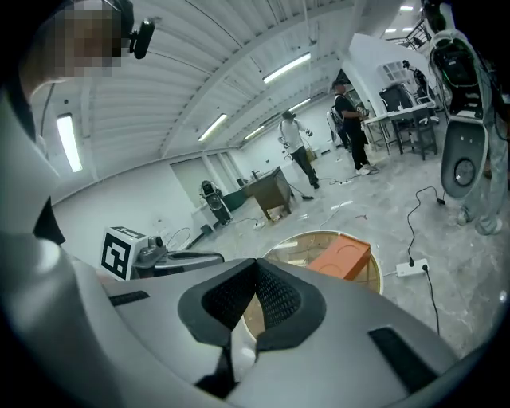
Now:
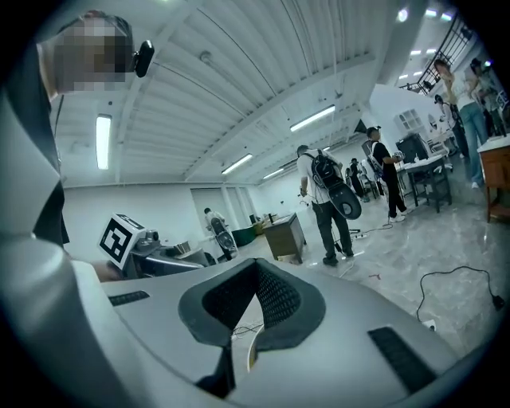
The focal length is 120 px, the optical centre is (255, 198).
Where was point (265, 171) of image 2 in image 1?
[245, 131]
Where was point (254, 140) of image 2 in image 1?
[226, 98]
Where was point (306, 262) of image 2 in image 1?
[294, 212]
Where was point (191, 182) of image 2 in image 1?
[169, 157]
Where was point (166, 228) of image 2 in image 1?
[155, 209]
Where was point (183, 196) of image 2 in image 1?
[164, 174]
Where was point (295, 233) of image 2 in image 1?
[280, 184]
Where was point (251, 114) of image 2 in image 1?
[217, 70]
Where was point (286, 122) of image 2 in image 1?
[258, 74]
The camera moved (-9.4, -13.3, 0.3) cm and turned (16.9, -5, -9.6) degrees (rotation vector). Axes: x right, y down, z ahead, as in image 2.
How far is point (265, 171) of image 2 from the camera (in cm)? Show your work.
Same point in image 1: (245, 131)
Lens distortion: too large to triangulate
Estimated depth ≈ 538.3 cm
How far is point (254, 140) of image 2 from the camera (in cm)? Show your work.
Same point in image 1: (226, 98)
Lens distortion: too large to triangulate
Estimated depth ≈ 329.7 cm
